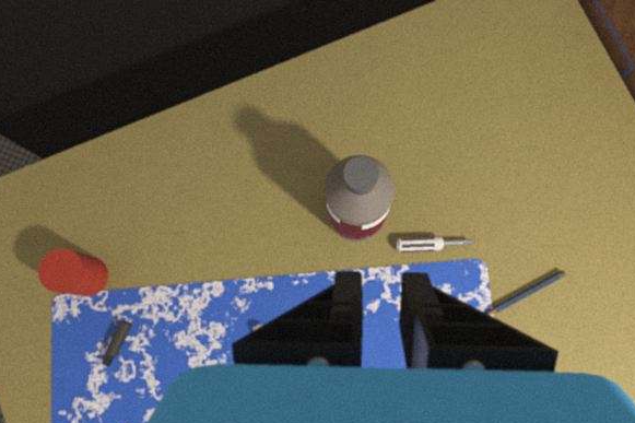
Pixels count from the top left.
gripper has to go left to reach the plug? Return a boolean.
true
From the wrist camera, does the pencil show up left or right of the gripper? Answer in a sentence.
With the gripper as reference, the pencil sits to the right.
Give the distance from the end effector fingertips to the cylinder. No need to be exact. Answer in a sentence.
The straight-line distance between the gripper tips and the cylinder is 0.42 m.
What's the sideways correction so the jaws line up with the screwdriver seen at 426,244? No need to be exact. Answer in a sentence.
Relative to the jaws, the side-to-side position of the screwdriver seen at 426,244 is 0.07 m right.
